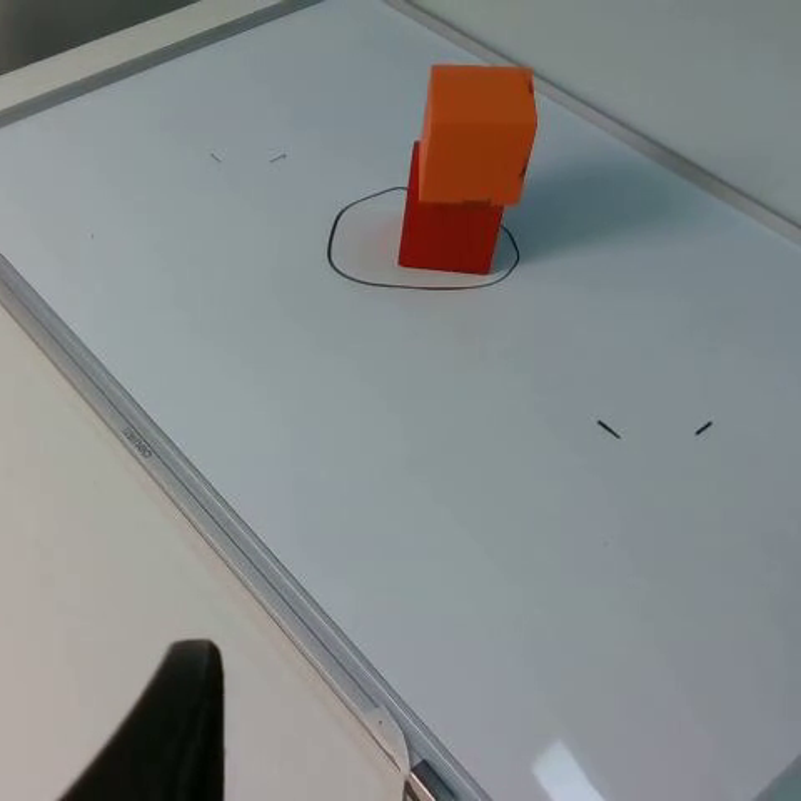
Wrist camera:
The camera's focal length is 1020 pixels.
**Question:** The orange cube near (479, 124) width? Roughly is fine. Tell me briefly.
**Answer:** 5 centimeters

